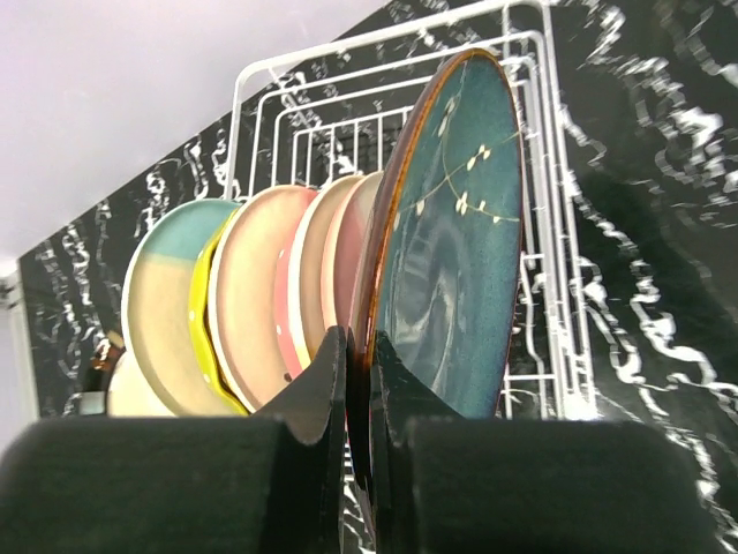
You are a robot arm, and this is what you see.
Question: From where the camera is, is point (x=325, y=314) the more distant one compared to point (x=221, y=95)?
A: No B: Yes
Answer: A

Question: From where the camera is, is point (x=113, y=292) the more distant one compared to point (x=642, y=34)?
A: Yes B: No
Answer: A

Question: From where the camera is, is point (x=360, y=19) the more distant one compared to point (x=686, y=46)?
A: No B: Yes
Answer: B

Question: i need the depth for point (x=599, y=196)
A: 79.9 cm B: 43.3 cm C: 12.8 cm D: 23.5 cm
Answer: B

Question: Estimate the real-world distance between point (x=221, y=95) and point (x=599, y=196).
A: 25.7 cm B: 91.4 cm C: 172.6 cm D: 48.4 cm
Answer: D

